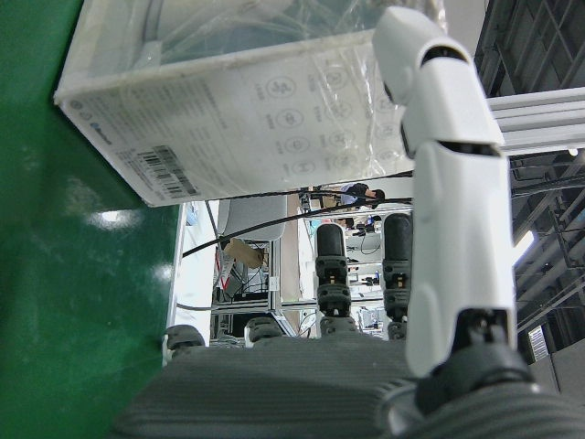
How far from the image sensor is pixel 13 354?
132 millimetres

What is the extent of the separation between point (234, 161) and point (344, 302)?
0.296ft

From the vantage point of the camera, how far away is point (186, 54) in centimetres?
15.0

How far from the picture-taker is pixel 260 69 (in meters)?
0.15

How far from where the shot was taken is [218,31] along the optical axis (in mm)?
153

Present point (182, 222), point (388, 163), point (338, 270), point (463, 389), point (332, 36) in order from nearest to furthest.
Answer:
point (463, 389)
point (332, 36)
point (388, 163)
point (338, 270)
point (182, 222)

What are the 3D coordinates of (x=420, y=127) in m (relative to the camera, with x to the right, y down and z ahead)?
(0.026, -0.020, 0.088)

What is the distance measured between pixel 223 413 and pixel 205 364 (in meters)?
0.02

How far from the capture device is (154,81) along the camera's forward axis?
151 millimetres

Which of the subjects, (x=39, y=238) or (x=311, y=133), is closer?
(x=39, y=238)

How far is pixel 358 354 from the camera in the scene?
0.323 ft

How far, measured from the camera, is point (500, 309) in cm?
7.4

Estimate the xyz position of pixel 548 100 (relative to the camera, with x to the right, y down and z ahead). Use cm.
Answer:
(27.4, -13.1, 45.3)

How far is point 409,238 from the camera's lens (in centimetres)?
21.0

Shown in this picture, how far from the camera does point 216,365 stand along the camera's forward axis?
94 millimetres

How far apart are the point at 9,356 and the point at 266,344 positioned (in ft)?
0.28

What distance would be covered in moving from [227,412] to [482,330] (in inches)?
1.91

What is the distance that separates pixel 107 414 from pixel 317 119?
15.7 cm

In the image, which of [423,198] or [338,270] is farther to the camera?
[338,270]

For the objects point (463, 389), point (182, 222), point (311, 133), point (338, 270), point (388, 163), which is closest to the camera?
point (463, 389)

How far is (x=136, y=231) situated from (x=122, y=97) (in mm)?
90

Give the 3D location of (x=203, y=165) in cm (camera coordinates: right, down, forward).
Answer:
(-4.2, -2.6, 19.9)

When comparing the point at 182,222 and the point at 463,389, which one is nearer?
the point at 463,389
